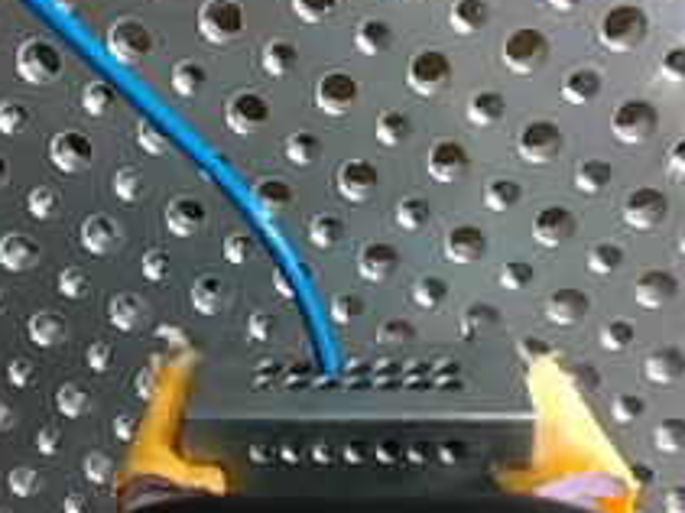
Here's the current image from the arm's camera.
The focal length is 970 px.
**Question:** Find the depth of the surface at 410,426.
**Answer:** 11.7 centimetres

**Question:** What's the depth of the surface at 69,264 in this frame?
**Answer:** 22.3 centimetres

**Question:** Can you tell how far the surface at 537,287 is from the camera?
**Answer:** 22.2 centimetres

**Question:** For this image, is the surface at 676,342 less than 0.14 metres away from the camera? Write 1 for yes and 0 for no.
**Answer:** 0

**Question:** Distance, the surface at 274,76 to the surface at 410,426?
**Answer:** 10.8 centimetres

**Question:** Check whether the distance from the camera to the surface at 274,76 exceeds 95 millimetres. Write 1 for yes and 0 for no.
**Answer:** 1

